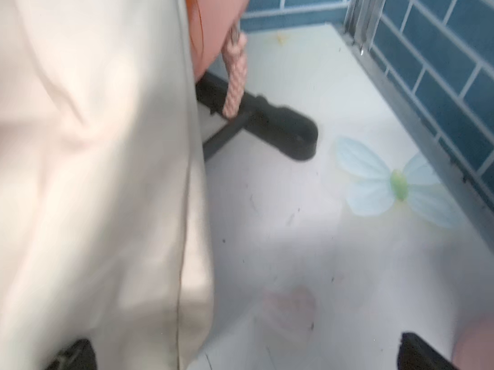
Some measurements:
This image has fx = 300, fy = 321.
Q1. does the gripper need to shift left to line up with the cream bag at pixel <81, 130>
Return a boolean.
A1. True

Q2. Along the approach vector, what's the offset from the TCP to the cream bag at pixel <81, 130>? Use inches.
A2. 0.5 inches

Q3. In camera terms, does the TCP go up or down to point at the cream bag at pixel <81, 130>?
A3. Up

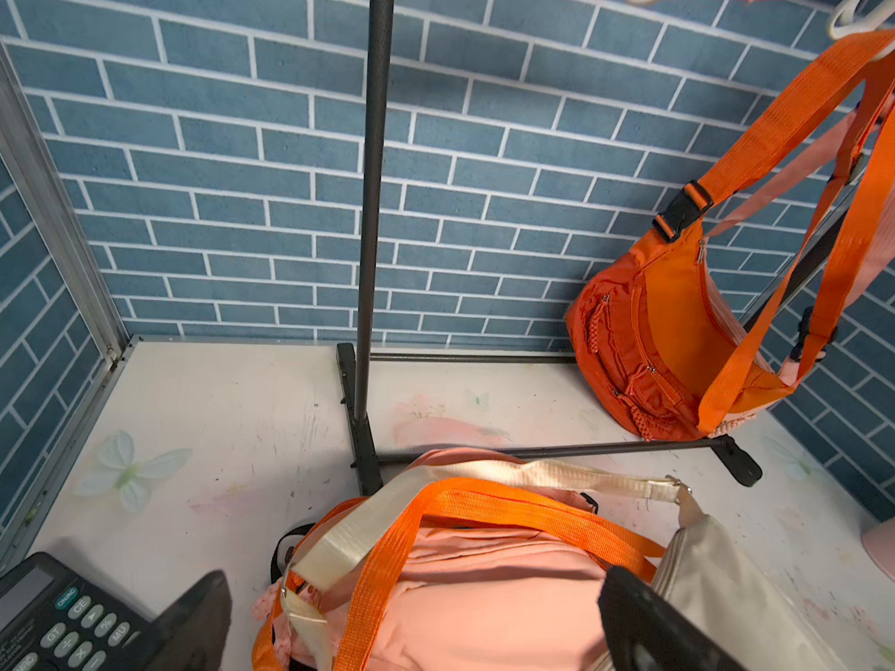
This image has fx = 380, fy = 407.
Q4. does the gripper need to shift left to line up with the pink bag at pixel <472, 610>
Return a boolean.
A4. False

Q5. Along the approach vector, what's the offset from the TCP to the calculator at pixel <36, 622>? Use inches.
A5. 4.9 inches

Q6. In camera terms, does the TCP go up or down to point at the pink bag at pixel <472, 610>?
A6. Down

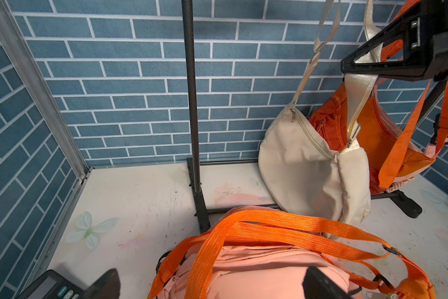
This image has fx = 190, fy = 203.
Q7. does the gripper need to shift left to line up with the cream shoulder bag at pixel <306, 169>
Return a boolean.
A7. False

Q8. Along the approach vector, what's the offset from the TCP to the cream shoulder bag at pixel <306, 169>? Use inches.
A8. 13.4 inches

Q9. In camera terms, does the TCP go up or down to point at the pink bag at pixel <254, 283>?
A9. Down

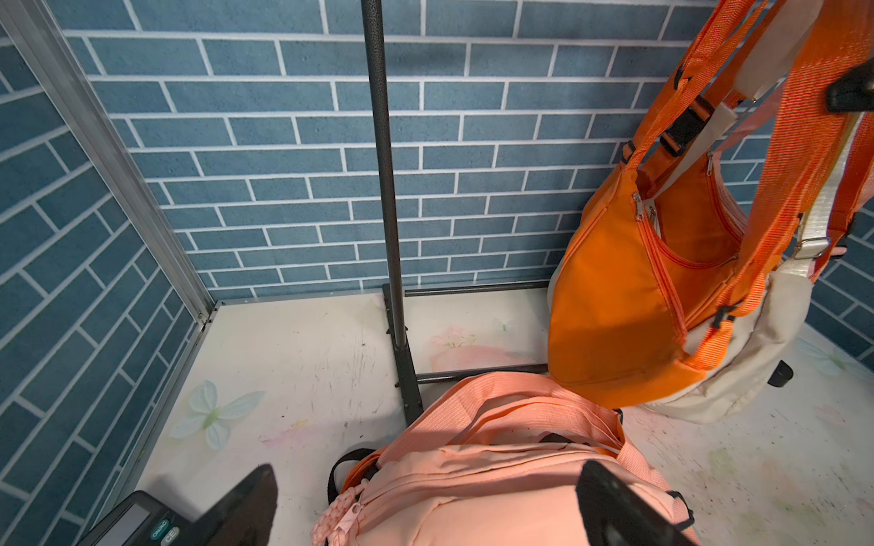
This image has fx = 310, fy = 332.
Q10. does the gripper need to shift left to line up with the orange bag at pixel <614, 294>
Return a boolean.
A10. False

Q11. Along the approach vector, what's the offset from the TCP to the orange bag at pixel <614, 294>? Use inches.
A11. 11.6 inches

